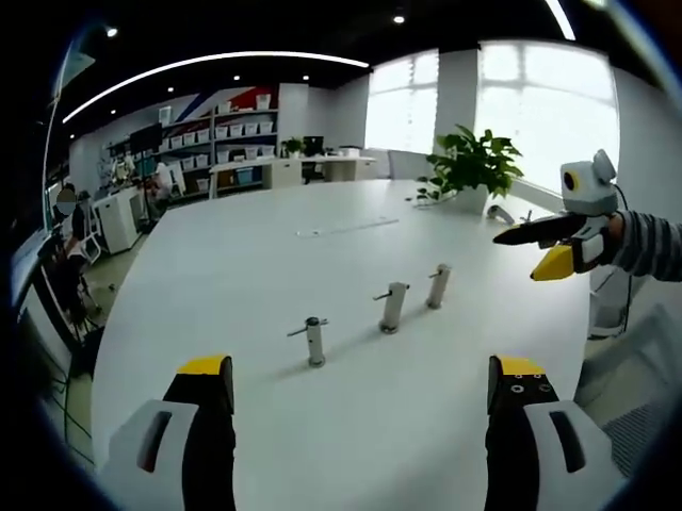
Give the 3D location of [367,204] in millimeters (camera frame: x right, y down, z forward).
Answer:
(42, -195, 771)

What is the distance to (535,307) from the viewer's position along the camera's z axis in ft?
1.015

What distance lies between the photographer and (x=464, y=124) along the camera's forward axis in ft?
7.157

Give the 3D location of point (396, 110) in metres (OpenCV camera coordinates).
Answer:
(0.715, -2.577, 3.199)

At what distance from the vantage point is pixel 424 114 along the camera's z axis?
2.764m

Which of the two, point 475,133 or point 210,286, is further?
point 475,133

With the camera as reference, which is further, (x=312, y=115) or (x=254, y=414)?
(x=312, y=115)

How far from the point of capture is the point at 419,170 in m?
1.485

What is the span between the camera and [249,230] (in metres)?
0.530

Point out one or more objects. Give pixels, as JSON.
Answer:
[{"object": "striped sleeve", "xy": [650, 245]}]

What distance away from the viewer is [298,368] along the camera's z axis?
214 millimetres

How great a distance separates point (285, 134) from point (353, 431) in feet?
17.957

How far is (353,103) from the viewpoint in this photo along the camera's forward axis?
4.116 meters

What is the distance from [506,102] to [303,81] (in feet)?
15.150

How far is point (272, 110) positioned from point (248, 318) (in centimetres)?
526.1

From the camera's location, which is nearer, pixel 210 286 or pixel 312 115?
pixel 210 286

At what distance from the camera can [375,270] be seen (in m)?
0.395
